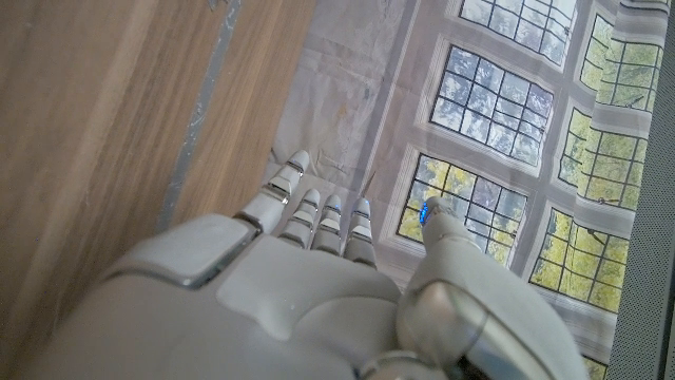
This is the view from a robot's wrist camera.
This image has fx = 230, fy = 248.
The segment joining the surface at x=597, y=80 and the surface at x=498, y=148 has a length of 0.33 meters.
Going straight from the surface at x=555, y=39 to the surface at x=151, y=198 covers 0.81 meters.
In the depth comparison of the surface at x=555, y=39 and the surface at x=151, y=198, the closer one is the surface at x=151, y=198.
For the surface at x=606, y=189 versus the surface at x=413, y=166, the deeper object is the surface at x=606, y=189.
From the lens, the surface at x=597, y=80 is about 0.57 meters away.
